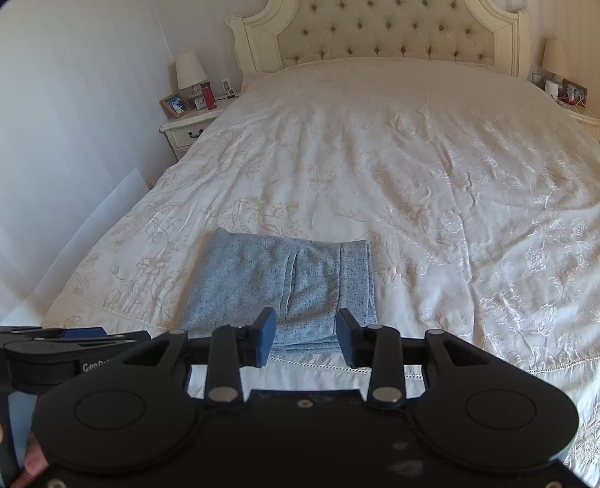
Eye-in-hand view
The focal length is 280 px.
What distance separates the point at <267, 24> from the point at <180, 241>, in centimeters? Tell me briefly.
From the point at <267, 24> to the point at <180, 241> it is 160.8 centimeters.
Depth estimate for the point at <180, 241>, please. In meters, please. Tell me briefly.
Along the camera's viewing axis, the point at <180, 241> is 0.586 meters out.
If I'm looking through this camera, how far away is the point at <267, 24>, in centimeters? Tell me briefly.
The range from the camera to the point at <267, 24> is 134.0 centimeters.
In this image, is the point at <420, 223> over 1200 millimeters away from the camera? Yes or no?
No
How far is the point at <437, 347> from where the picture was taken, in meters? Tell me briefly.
Measured from the camera, the point at <437, 347> is 0.078 meters away.
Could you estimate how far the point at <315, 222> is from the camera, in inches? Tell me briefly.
The z-distance from the camera to the point at <315, 222> is 21.7 inches.
